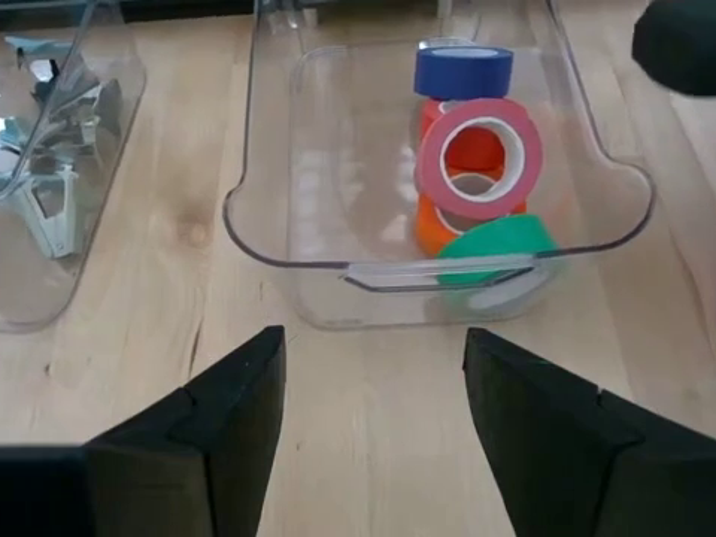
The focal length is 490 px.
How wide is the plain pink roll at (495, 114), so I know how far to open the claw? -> Probably around 61 millimeters.
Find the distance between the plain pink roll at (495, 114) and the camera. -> It's about 248 millimeters away.
